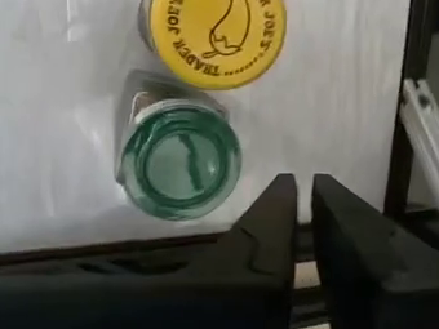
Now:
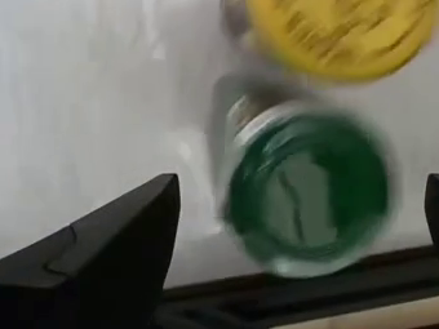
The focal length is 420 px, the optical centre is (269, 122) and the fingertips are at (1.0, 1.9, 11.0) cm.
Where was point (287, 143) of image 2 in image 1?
[166, 125]
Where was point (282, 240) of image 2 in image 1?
[161, 193]
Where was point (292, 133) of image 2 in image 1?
[172, 119]
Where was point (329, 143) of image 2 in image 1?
[198, 129]
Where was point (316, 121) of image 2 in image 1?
[191, 113]
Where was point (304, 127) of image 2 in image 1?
[181, 116]
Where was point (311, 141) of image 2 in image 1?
[185, 126]
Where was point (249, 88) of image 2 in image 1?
[152, 82]
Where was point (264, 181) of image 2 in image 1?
[148, 150]
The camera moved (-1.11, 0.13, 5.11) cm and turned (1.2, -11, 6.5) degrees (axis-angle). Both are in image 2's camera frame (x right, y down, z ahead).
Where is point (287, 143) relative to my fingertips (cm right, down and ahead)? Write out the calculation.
Same point in image 1: (166, 125)
Lens distortion: small
With the camera's turn undone = (166, 125) rotated by (-1.2, 11, -6.5) degrees = (250, 140)
Shift in x = 250 - 287 = -37 px
Pixels from centre = 250 - 269 = -19 px
Depth = (focal length * move right - pixels from centre * move ahead) / shift = (420 * (-1.11) - (-19) * 5.11) / (-37) = (-466.2 - (-97.09)) / (-37) = -369.11 / (-37) = 10.0 cm
Right of the camera = (x - centre x) * depth / focal length = (287 - 269) * 10.0 / 420 = 0.4 cm
Down from the camera = (y - centre y) * depth / focal length = (143 - 122) * 10.0 / 420 = 0.5 cm
From the fingertips = (right, down, depth) - fingertips = (0.4, 0.5, 10.0) - (1.0, 1.9, 11.0) = (-0.6, -1.4, -1.0) cm
If I closed now, would that point be between the fingertips? maybe
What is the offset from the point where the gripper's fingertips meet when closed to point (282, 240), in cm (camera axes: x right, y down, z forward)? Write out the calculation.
Same point in image 1: (161, 193)
Lens distortion: small
With the camera's turn undone = (161, 193) rotated by (-1.2, 11, -6.5) degrees = (252, 207)
Shift in y = 207 - 240 = -33 px
Pixels from centre = 207 - 122 = 85 px
Depth = (focal length * move down - pixels from centre * move ahead) / shift = (420 * 0.13 - 85 * 5.11) / (-33) = (54.6 - 434.35) / (-33) = -379.75 / (-33) = 11.5 cm
Right of the camera = (x - centre x) * depth / focal length = (282 - 269) * 11.5 / 420 = 0.4 cm
Down from the camera = (y - centre y) * depth / focal length = (240 - 122) * 11.5 / 420 = 3.2 cm
From the fingertips = (right, down, depth) - fingertips = (0.4, 3.2, 11.5) - (1.0, 1.9, 11.0) = (-0.6, 1.3, 0.5) cm
If I closed now, would that point be between the fingertips? maybe
